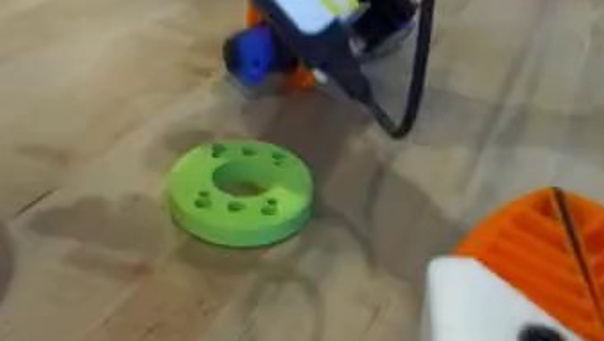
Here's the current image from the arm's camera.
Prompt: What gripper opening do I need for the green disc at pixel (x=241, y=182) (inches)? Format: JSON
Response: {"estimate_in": 3.3}

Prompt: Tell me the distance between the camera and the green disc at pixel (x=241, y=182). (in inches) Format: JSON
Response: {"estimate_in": 16.7}

